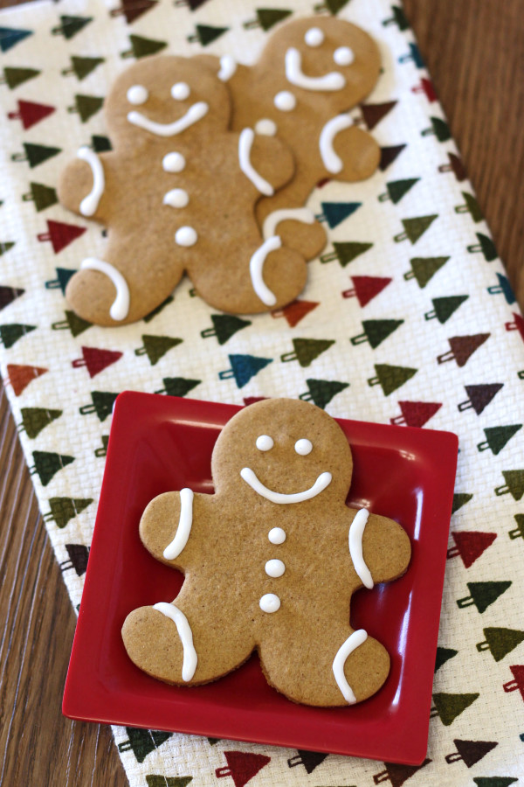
1. Calculate the distance from the white icing smile near x=280, y=496 to the red square plate near x=244, y=692. I need it in cm.
Around 8.2 cm
2. Is the gingerbread cookie leg near x=326, y=665 more than 80 cm from where the picture was taken? (yes/no)
No
3. Can you tell how far the red square plate near x=244, y=692 is from the camera in cm?
Around 52.1 cm
4. what depth is the white icing smile near x=280, y=496 at
I need it in cm.
Around 52.6 cm
5. Say the depth of the gingerbread cookie head near x=284, y=455. I need it in cm.
Around 53.4 cm
6. Estimate the real-world distance between the gingerbread cookie head near x=284, y=455 and the gingerbread cookie leg near x=326, y=665. I need it in cm.
Around 8.8 cm
